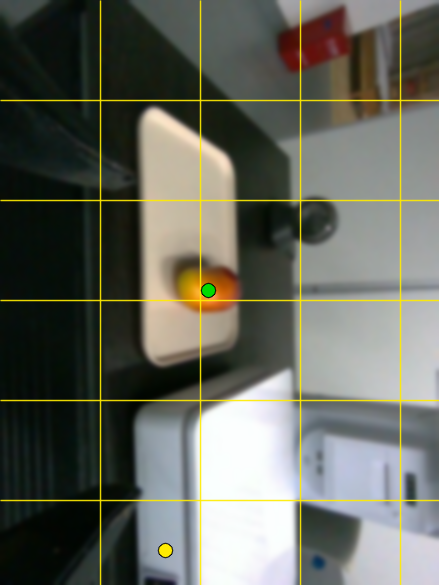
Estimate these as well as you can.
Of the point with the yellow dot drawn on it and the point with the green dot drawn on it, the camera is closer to the point with the yellow dot drawn on it.
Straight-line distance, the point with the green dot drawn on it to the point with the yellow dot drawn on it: 27.5 cm.
